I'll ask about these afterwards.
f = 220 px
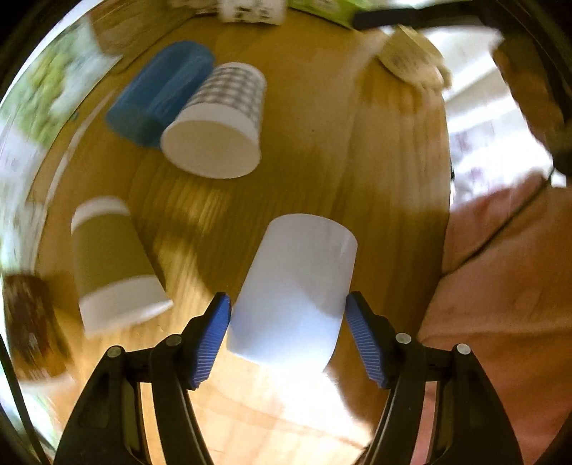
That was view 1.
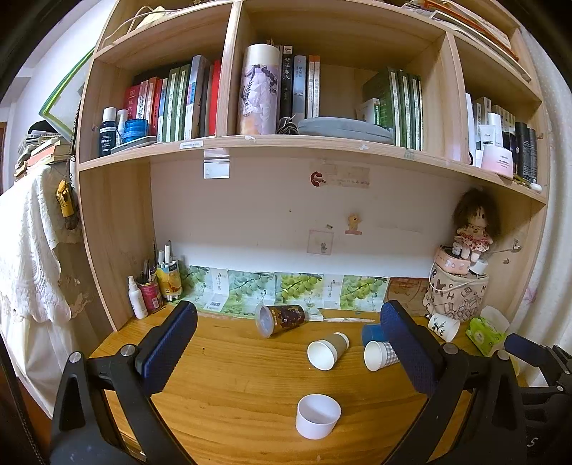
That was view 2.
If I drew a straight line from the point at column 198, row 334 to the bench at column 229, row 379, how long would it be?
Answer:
6.7 inches
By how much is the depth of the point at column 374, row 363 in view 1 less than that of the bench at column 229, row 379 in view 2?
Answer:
12.1 inches
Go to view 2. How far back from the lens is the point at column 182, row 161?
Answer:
22.7 inches
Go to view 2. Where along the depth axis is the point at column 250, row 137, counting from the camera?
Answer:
10.8 inches
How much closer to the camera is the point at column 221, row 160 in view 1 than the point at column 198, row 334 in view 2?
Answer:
13.9 inches
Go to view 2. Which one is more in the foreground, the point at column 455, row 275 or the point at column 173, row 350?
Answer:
the point at column 173, row 350
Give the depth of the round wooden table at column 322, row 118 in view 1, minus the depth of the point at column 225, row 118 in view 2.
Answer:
-2.6 inches
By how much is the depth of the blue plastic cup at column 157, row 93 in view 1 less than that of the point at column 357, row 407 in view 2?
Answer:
7.9 inches
